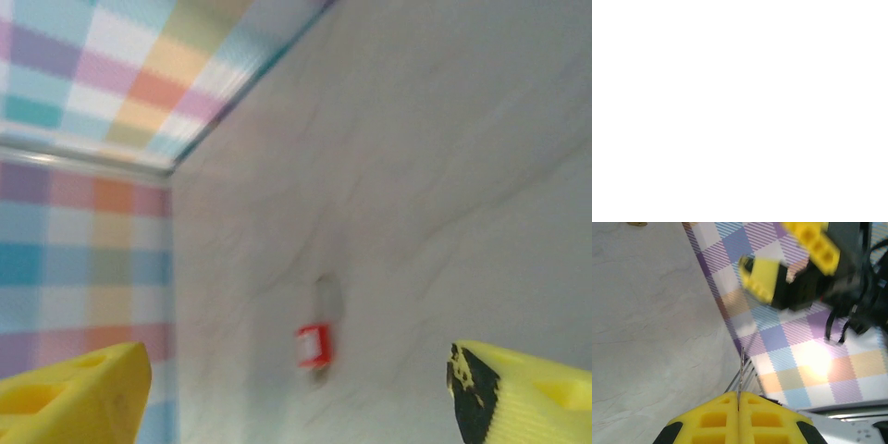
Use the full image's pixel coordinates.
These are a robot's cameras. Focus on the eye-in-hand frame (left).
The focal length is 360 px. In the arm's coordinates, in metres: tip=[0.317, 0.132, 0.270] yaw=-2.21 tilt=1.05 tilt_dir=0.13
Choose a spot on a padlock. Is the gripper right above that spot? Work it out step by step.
Padlock: at (315, 345)
Spot straight below the gripper: (582, 319)
Offset right in the image ≈ -0.255 m
Offset up in the image ≈ -0.035 m
Image right, in the arm's axes = (cos(yaw), sin(yaw)) = (cos(-2.21), sin(-2.21)) = (-0.597, -0.803)
Image up, in the arm's axes = (-sin(yaw), cos(yaw)) = (0.803, -0.597)
Move = offset right × image right + offset up × image up = -0.255 × (-0.597, -0.803) + (-0.035) × (0.803, -0.597) = (0.124, 0.226) m
Goal = tip + move = (0.317, 0.132) + (0.124, 0.226) = (0.441, 0.358) m
Length of the move = √(0.124² + 0.226²) = 0.258 m
Lined up (within 0.02 m)? 0.258 ≥ 0.02, so no
